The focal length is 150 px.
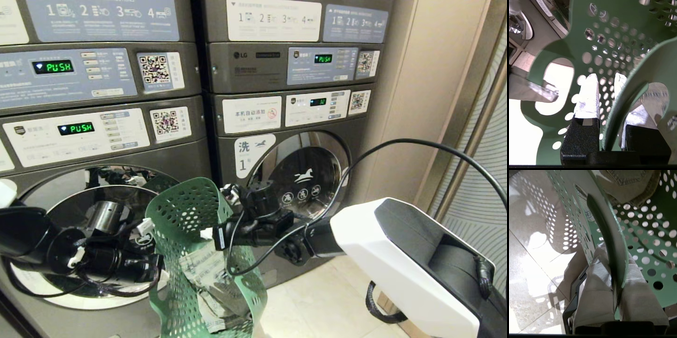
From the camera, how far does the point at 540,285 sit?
764mm

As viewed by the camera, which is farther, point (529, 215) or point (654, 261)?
point (529, 215)

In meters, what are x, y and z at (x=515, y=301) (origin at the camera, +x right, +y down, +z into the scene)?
(-0.377, 0.230, 0.742)

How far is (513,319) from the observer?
75.0 cm

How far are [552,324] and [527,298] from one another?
7.57 inches

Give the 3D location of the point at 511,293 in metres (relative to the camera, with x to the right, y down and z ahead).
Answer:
(-0.390, 0.191, 0.734)

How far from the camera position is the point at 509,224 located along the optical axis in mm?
698

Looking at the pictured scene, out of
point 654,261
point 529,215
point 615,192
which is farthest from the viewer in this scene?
point 529,215

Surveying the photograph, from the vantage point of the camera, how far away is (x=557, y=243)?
2.500ft

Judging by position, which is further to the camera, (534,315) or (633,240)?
(534,315)

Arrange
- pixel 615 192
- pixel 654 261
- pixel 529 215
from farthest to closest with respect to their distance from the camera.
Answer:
1. pixel 529 215
2. pixel 615 192
3. pixel 654 261

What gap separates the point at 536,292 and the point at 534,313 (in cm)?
10.6

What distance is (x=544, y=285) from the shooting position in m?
0.769

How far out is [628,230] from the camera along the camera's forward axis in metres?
0.333

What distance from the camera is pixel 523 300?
751 millimetres

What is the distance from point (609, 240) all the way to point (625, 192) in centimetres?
29.2

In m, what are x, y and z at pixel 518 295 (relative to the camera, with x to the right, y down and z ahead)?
(-0.364, 0.203, 0.742)

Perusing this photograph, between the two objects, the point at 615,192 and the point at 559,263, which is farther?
the point at 559,263

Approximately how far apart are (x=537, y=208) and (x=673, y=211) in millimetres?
613

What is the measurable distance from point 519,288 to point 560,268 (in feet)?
0.713

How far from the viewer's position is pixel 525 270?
29.04 inches

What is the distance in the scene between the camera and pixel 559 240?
76.6 cm

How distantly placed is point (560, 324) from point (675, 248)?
0.739m
